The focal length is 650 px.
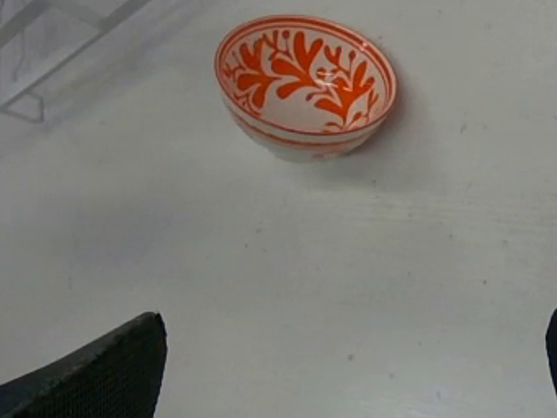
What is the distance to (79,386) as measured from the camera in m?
0.107

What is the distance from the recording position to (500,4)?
15.05 inches

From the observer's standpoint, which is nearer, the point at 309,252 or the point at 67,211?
the point at 309,252

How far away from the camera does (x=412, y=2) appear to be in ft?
1.398

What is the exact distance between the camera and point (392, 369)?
1.245 ft

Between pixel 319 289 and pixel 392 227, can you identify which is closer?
pixel 392 227

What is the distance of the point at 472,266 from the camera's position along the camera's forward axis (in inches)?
14.14

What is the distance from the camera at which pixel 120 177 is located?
59.7 centimetres

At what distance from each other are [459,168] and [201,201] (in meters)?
0.222

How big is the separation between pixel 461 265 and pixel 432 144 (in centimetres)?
8.0

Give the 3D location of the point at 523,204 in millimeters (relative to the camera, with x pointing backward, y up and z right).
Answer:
(-347, 2, 137)

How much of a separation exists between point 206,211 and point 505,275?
0.250 metres

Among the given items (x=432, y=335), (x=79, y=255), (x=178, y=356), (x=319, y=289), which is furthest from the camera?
(x=79, y=255)

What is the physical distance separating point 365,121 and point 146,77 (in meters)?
0.288

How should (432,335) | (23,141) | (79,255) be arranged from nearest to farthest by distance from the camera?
1. (432,335)
2. (79,255)
3. (23,141)

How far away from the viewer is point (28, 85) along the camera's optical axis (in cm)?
63.4

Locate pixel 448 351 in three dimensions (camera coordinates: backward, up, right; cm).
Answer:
(-35.8, -8.2, 9.8)

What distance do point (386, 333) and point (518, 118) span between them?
0.151m

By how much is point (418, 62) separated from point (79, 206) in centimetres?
36.4

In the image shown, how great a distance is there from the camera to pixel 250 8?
0.530m

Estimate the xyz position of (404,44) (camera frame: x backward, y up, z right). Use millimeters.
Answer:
(-423, 109, 84)

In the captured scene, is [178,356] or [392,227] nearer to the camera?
[392,227]

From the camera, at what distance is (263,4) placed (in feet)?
1.710
